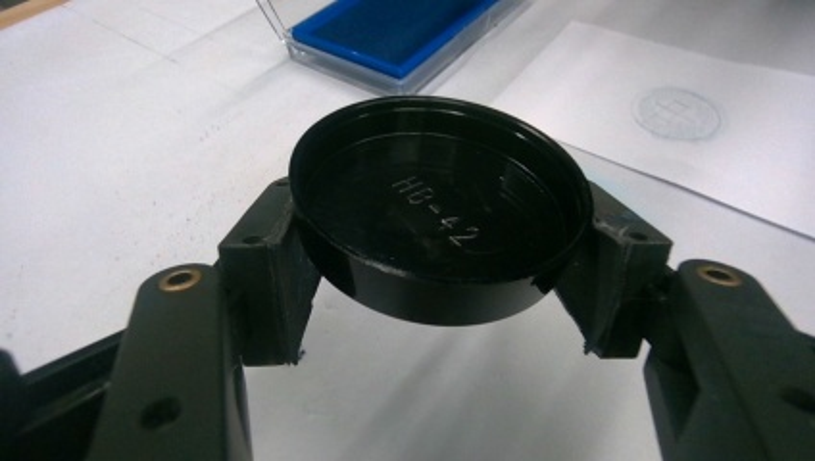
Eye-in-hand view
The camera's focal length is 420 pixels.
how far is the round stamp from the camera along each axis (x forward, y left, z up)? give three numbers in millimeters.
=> 198, -128, 57
